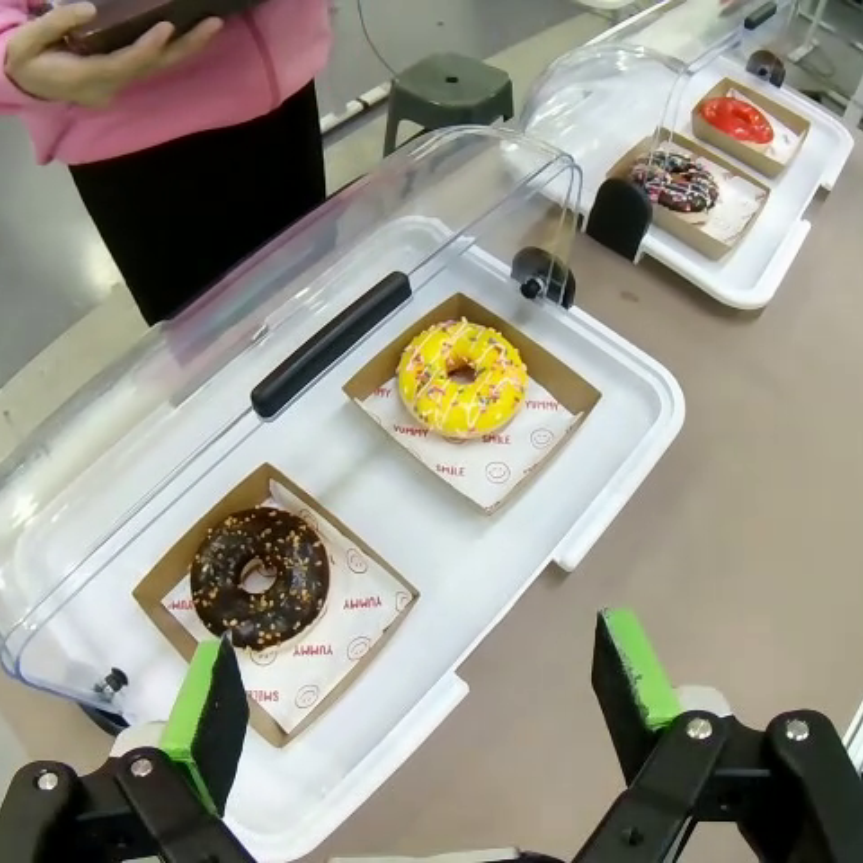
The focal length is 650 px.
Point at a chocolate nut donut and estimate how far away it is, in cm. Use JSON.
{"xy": [265, 538], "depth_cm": 40.8}
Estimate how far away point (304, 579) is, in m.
0.392
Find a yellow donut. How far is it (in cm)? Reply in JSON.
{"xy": [457, 405], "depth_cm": 45.2}
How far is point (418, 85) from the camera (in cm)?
151.3
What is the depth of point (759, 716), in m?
0.377
